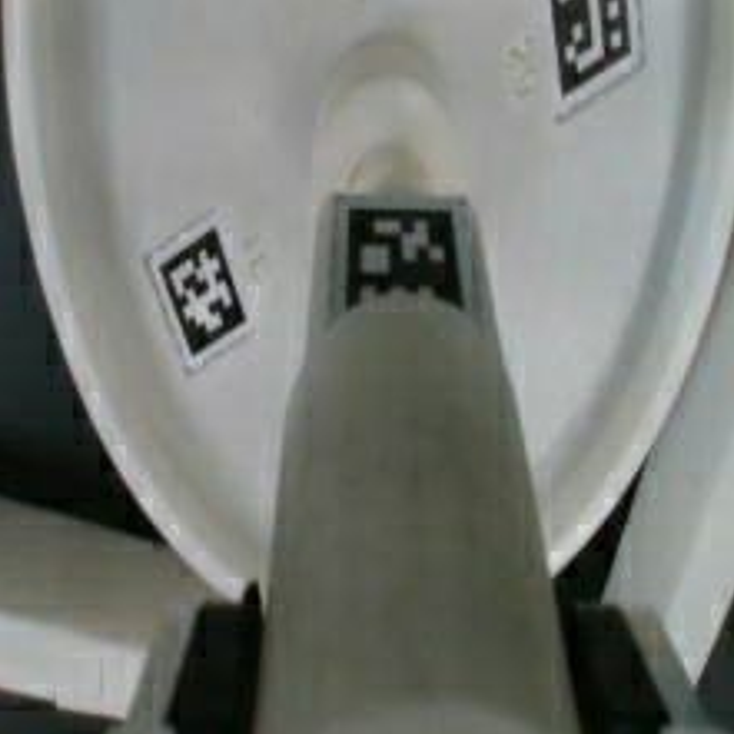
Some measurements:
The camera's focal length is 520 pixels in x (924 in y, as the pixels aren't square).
Determine whether the disc located at (177,144) is located at a distance greater than 25 cm from the camera. -> nope
I'd like the distance from the camera to the surface at (433,144). (Unit: cm) -> 13.8 cm
The surface at (516,41) — depth, in cm? -> 14.7 cm
Check the photo: how much farther is the surface at (675,569) than the surface at (509,114), in cm? -> 2.6 cm
For this image, determine the depth of the surface at (190,230). (Unit: cm) -> 15.7 cm
Give me the direct distance from the disc located at (177,144) to the surface at (509,114). (Unit: cm) -> 9.6 cm
depth of the surface at (692,117)
(Unit: cm) -> 15.4 cm
Tell me how far it is between the surface at (702,556) and the surface at (190,230). (Unit: cm) -> 17.5 cm
